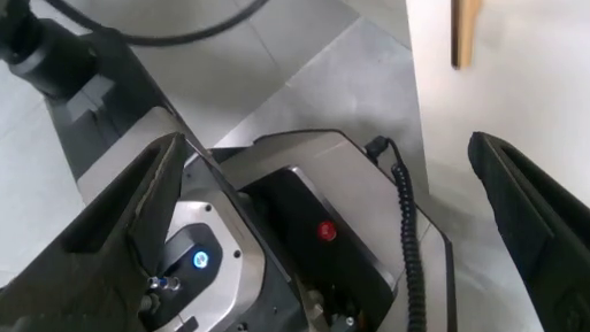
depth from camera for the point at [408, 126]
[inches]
around 32.0in
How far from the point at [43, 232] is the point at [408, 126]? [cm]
around 89.1cm
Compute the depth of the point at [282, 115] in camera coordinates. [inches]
around 38.9in
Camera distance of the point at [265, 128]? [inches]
around 39.7in
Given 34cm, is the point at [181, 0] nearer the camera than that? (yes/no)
no
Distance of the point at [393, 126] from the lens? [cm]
around 83.2cm
